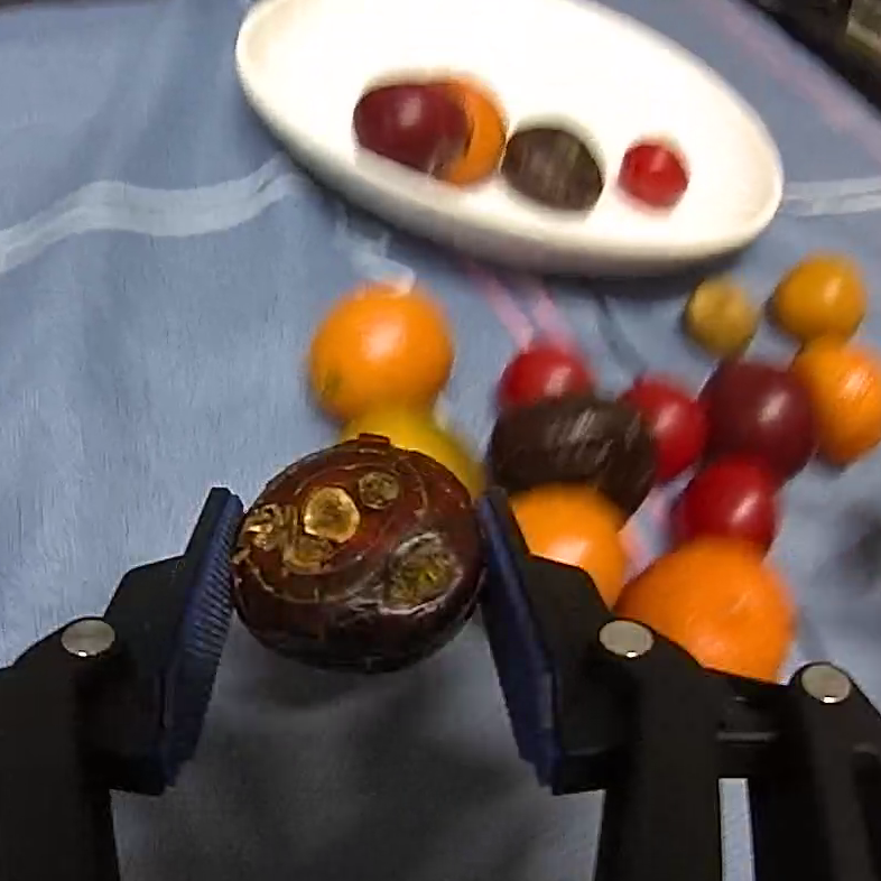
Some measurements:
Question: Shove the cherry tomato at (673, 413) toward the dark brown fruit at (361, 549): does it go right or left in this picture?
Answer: Left.

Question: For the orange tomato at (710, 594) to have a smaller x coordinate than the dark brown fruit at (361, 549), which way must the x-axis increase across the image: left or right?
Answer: Left.

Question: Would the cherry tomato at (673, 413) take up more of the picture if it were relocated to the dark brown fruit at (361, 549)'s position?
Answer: Yes.

